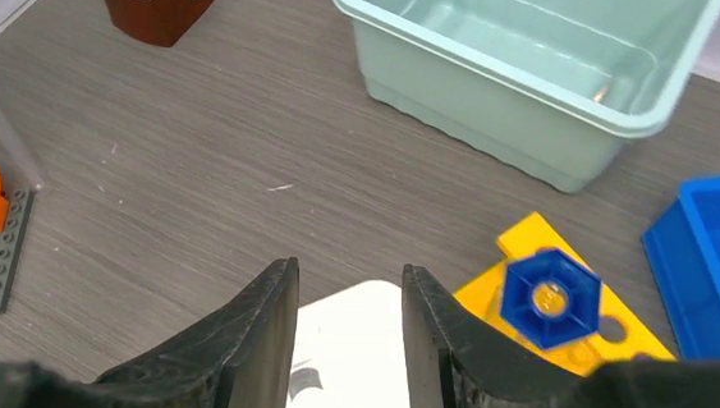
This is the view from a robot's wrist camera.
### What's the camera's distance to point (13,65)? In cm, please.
I'd say 64.2cm.

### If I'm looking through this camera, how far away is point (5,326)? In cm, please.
The camera is 48.8cm from point (5,326).

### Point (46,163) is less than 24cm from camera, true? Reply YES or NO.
NO.

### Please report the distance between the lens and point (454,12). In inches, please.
It's 25.4in away.

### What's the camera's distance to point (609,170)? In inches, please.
21.5in or so.

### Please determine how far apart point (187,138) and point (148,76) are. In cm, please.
approx 10.6cm

